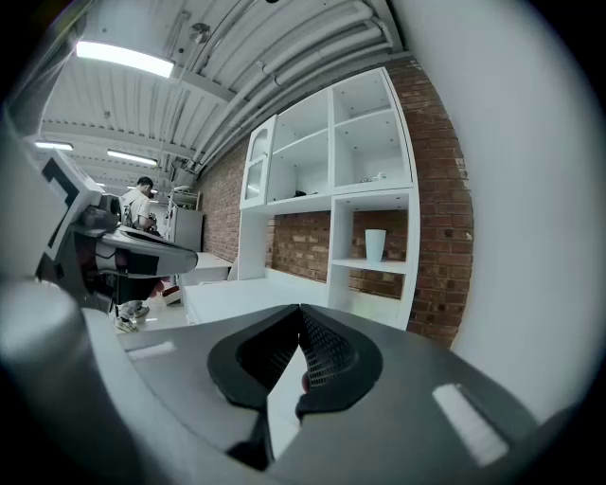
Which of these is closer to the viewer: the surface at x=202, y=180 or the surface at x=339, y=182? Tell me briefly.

The surface at x=339, y=182 is closer.

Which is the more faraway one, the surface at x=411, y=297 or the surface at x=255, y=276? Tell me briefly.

The surface at x=255, y=276 is the more distant one.

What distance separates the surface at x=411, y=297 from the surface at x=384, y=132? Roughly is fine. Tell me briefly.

Best guess: 69 centimetres.

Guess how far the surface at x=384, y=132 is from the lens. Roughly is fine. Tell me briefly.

52 centimetres or so.

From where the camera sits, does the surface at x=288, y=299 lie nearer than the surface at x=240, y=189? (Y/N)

Y

